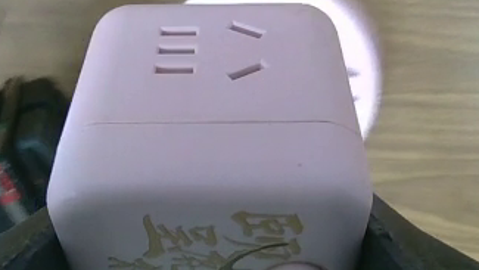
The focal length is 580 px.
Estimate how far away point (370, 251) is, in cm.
10.9
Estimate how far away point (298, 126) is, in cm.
10.5
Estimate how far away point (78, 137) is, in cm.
10.5
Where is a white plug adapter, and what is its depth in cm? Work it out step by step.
Pixel: (210, 194)
Edges: (52, 175), (367, 172)
Size in the image = √((367 - 52)² + (175 - 172)²) = 315 px
Physical size ≈ 5.7 cm
Depth = focal length × physical size / size in the image = 580 × 5.7 / 315 = 10.5 cm
